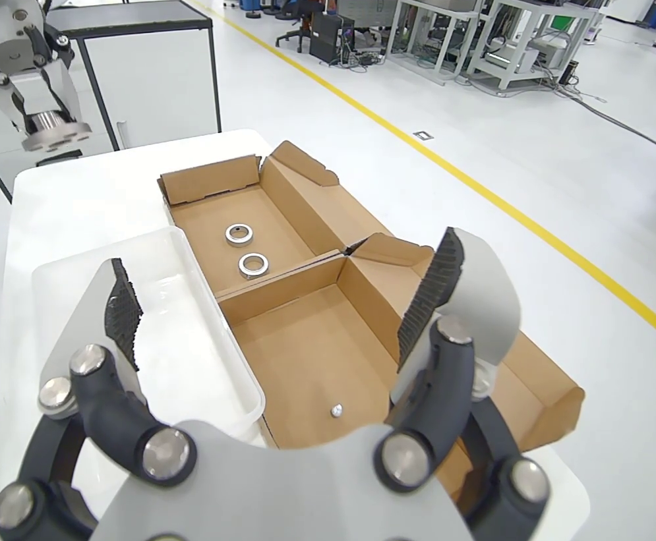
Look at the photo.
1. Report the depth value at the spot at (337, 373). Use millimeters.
451 mm
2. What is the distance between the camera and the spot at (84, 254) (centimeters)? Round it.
39 cm
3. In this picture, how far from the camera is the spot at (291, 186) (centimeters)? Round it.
62 cm
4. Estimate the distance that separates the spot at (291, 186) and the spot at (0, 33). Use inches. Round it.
18 in
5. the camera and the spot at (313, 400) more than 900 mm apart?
No
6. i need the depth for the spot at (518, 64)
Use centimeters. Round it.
320 cm
